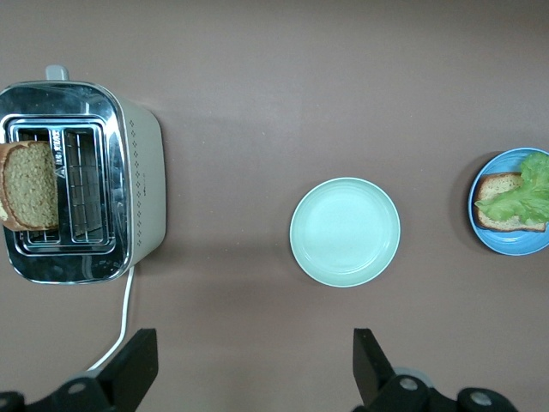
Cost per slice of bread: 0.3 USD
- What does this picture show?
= A toaster with a slice of bread sits on a plain surface beside an empty pale green plate and a blue plate holding bread topped with lettuce, with two black gripper fingers at the bottom edge.
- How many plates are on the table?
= Two plates
- What is the distance between the camera and the blue plate seen at (515,245) (cm)? No need to be exact. Digits only.
= 62
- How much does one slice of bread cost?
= One slice of bread costs 0.3 USD.
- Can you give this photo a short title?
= Making a Sandwich by Robot
